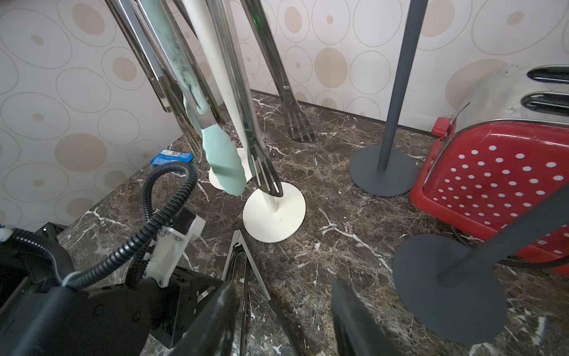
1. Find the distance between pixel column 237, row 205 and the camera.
0.461 m
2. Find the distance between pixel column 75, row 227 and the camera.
0.521 m
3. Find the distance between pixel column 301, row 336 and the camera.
0.294 m
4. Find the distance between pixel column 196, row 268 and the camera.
0.388 m
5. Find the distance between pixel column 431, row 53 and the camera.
0.417 m
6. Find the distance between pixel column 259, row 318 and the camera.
0.319 m
